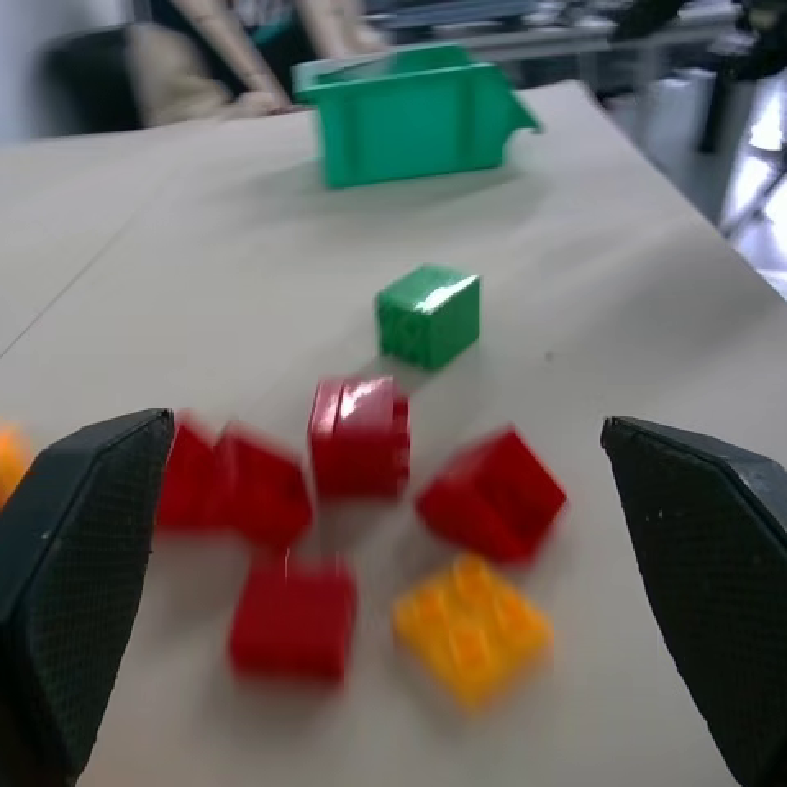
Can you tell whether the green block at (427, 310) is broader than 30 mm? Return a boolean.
True
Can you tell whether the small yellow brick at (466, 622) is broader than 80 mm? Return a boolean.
False
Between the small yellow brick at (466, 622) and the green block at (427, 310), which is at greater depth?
The green block.
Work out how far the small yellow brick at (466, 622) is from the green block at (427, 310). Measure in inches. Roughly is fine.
6 in.
